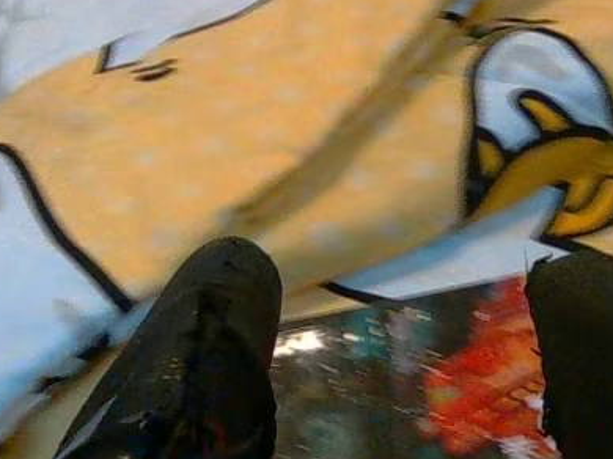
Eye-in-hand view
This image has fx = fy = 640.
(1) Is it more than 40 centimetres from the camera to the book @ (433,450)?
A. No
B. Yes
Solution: A. No
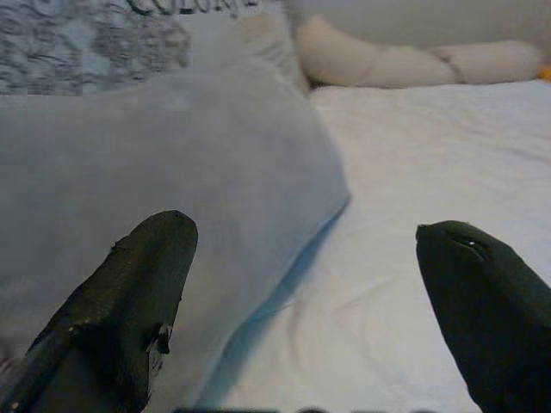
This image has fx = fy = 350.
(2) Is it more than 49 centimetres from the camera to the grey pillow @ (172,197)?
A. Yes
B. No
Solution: B. No
